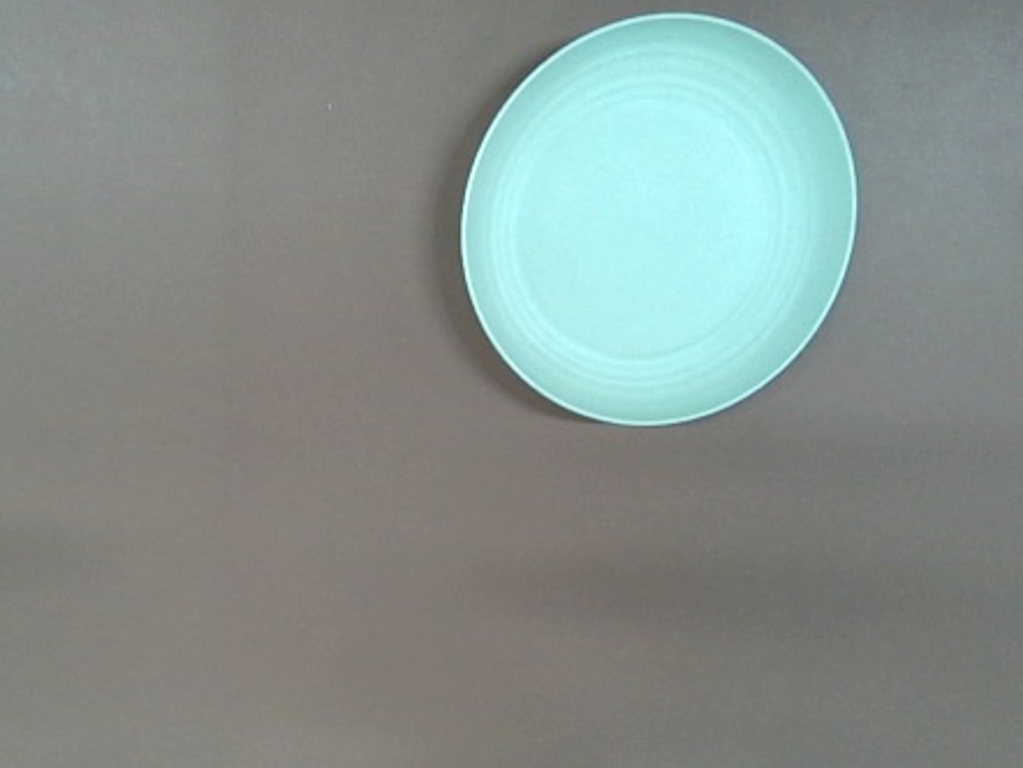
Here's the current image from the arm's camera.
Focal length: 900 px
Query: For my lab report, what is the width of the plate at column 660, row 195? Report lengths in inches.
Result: Maybe 8.8 in.
